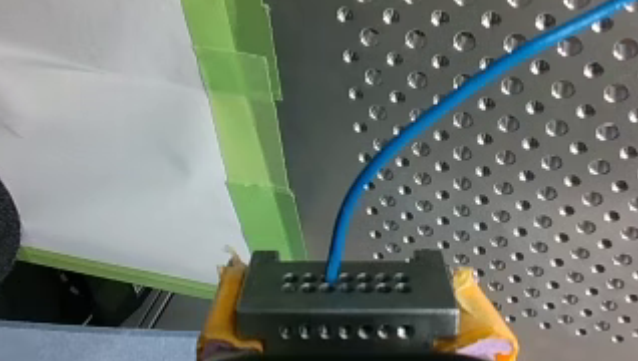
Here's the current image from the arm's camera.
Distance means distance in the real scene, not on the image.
1. Based on this photo, what's the distance between point (247, 41) and point (143, 231)? Round it.
They're about 21 cm apart.
2. In terms of distance from the camera, does point (247, 41) exceed point (143, 231)? Answer yes or no.
no
3. What's the depth of point (33, 31) in this frame? Round it.
About 34 cm from the camera.
4. Looking at this photo, is point (203, 259) farther from the camera than point (536, 5)? Answer yes or no.
yes
5. How much is the distance from point (33, 31) to point (203, 259)? Round it.
My estimate is 19 cm.
